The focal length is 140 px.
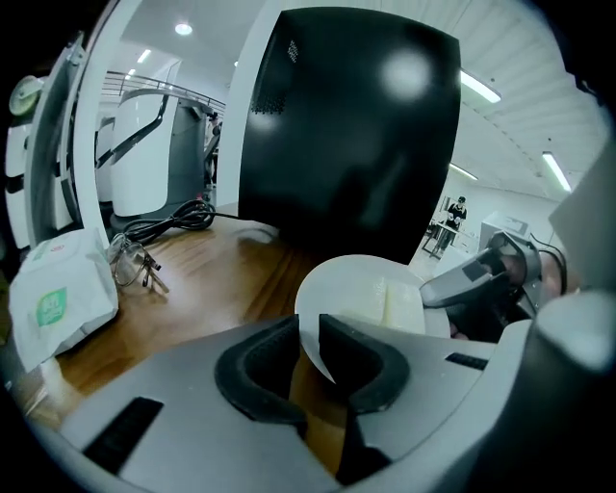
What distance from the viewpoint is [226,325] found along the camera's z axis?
0.640ft

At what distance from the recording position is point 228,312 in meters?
0.217
